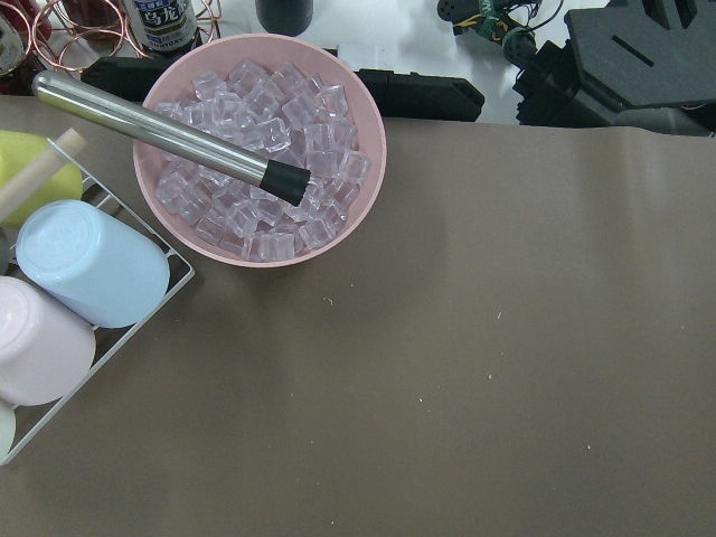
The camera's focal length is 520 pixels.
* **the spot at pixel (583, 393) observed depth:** 49.7 cm
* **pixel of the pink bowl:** (260, 144)
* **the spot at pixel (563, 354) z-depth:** 50.3 cm
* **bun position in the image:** not in this picture
